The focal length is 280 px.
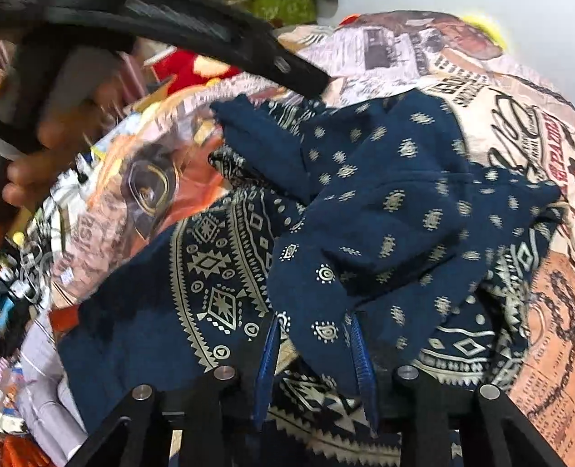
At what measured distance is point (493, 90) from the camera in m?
0.332

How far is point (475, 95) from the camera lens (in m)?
0.319

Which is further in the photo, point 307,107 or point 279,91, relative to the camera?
point 279,91

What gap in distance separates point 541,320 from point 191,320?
0.976 ft

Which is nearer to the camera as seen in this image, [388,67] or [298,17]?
[388,67]

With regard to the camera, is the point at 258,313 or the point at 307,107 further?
the point at 307,107

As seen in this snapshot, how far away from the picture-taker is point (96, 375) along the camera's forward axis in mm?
186

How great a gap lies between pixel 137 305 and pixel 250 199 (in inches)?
6.72

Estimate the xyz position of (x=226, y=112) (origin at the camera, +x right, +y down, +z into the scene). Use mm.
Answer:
(-89, -172, 367)

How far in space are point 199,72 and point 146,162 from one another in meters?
0.327

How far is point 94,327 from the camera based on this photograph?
218 millimetres

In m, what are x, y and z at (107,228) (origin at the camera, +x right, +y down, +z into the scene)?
(-0.293, -0.011, 0.385)

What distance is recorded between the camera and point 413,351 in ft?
0.455

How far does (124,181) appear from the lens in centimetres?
40.0

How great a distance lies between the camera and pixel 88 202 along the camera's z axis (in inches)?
15.61

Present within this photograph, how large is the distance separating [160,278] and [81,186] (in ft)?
1.688

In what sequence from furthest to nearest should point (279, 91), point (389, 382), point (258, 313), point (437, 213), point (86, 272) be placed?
1. point (279, 91)
2. point (86, 272)
3. point (258, 313)
4. point (437, 213)
5. point (389, 382)

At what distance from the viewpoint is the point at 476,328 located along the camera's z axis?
0.177m

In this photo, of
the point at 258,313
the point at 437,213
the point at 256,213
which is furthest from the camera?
the point at 256,213

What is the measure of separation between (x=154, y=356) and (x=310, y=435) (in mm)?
117

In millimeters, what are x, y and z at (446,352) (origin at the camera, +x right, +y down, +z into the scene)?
(116, 88, 168)

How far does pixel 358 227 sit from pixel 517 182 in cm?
18.0

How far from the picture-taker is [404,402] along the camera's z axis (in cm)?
6.3
